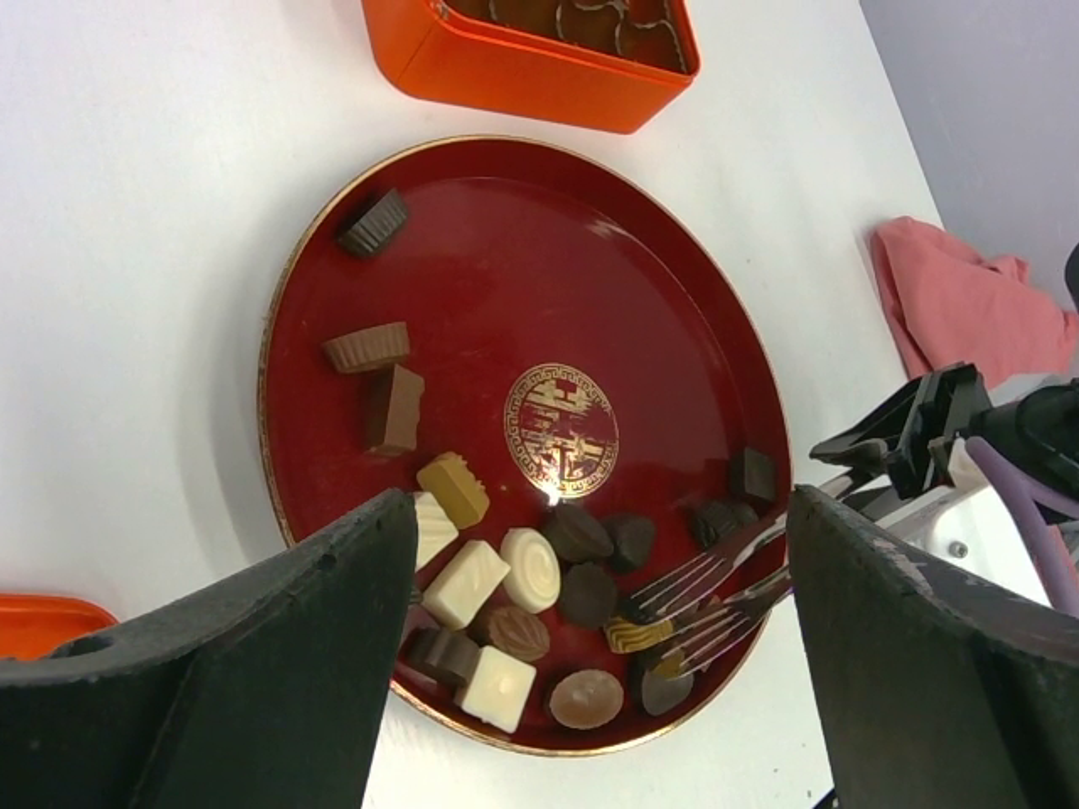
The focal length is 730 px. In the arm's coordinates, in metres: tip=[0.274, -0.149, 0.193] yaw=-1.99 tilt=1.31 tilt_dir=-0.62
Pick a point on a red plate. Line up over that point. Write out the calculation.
Red plate: at (540, 270)
Going straight down, the gripper lands at: (333, 587)
Offset right in the image ≈ 0.088 m
Offset up in the image ≈ 0.172 m
Image right, in the arm's axes = (cos(yaw), sin(yaw)) = (cos(-1.99), sin(-1.99)) = (-0.407, -0.913)
Image up, in the arm's axes = (-sin(yaw), cos(yaw)) = (0.913, -0.407)
Move = offset right × image right + offset up × image up = 0.088 × (-0.407, -0.913) + 0.172 × (0.913, -0.407) = (0.121, -0.150) m
New position = tip + move = (0.274, -0.149) + (0.121, -0.150) = (0.395, -0.299) m
Distance to move = √(0.121² + (-0.150)²) = 0.193 m
Lined up before the move (within 0.02 m)? 0.193 ≥ 0.02, so no
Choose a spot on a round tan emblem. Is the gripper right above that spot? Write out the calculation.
Round tan emblem: at (558, 420)
Going straight down, the gripper lands at: (333, 587)
Offset right in the image ≈ 0.102 m
Offset up in the image ≈ 0.090 m
Image right, in the arm's axes = (cos(yaw), sin(yaw)) = (cos(-1.99), sin(-1.99)) = (-0.407, -0.913)
Image up, in the arm's axes = (-sin(yaw), cos(yaw)) = (0.913, -0.407)
Move = offset right × image right + offset up × image up = 0.102 × (-0.407, -0.913) + 0.090 × (0.913, -0.407) = (0.041, -0.130) m
New position = tip + move = (0.274, -0.149) + (0.041, -0.130) = (0.315, -0.279) m
Distance to move = √(0.041² + (-0.130)²) = 0.136 m
Lined up (within 0.02 m)? 0.136 ≥ 0.02, so no
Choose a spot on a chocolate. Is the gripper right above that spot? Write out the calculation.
Chocolate: at (589, 589)
Going straight down, the gripper lands at: (333, 587)
Offset right in the image ≈ 0.115 m
Offset up in the image ≈ 0.007 m
Image right, in the arm's axes = (cos(yaw), sin(yaw)) = (cos(-1.99), sin(-1.99)) = (-0.407, -0.913)
Image up, in the arm's axes = (-sin(yaw), cos(yaw)) = (0.913, -0.407)
Move = offset right × image right + offset up × image up = 0.115 × (-0.407, -0.913) + 0.007 × (0.913, -0.407) = (-0.040, -0.108) m
New position = tip + move = (0.274, -0.149) + (-0.040, -0.108) = (0.234, -0.257) m
Distance to move = √((-0.040)² + (-0.108)²) = 0.115 m
Lined up (within 0.02 m)? 0.115 ≥ 0.02, so no
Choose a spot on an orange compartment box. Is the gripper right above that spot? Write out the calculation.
Orange compartment box: at (469, 63)
Going straight down, the gripper lands at: (333, 587)
Offset right in the image ≈ 0.024 m
Offset up in the image ≈ 0.253 m
Image right, in the arm's axes = (cos(yaw), sin(yaw)) = (cos(-1.99), sin(-1.99)) = (-0.407, -0.913)
Image up, in the arm's axes = (-sin(yaw), cos(yaw)) = (0.913, -0.407)
Move = offset right × image right + offset up × image up = 0.024 × (-0.407, -0.913) + 0.253 × (0.913, -0.407) = (0.221, -0.125) m
New position = tip + move = (0.274, -0.149) + (0.221, -0.125) = (0.495, -0.274) m
Distance to move = √(0.221² + (-0.125)²) = 0.254 m
Lined up (within 0.02 m)? 0.254 ≥ 0.02, so no
